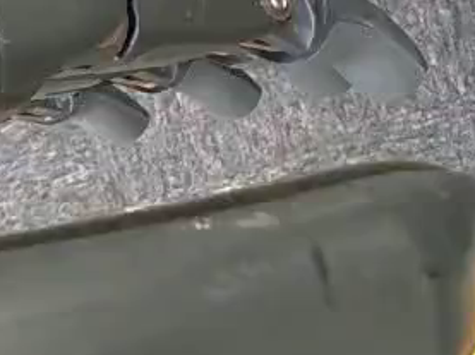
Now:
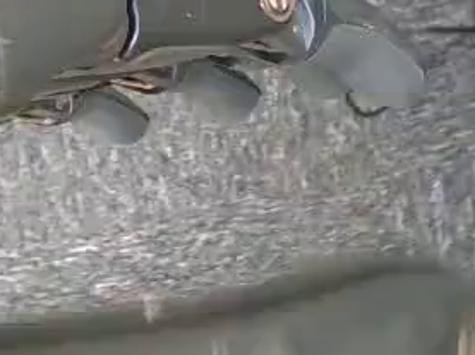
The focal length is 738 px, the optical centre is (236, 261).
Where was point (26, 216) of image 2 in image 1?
[167, 162]
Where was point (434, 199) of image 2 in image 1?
out of view
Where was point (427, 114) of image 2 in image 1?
out of view
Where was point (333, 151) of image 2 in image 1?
out of view
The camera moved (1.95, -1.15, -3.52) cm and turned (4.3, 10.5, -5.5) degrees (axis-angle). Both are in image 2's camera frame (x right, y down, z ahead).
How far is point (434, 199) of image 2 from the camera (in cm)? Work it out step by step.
Match in image 1: out of view, so can't triangulate
Depth ≈ 61.6 cm
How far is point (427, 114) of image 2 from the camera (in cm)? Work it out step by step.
Match in image 1: out of view, so can't triangulate
Depth ≈ 61.5 cm
